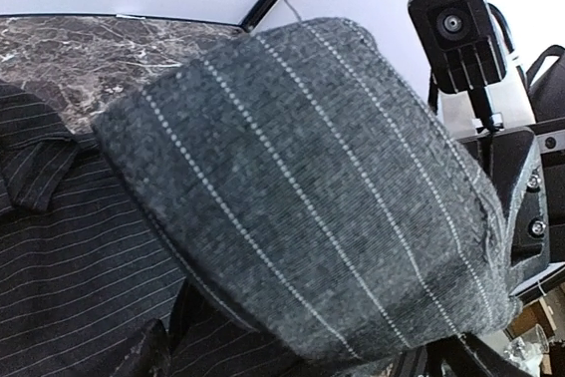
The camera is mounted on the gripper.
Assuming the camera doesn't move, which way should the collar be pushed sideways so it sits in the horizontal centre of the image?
Right.
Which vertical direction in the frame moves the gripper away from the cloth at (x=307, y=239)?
Down.
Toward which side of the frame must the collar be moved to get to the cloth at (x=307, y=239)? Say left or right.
Right.
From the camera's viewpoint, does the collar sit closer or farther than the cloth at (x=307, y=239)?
Farther.
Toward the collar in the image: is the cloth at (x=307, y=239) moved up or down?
Up.
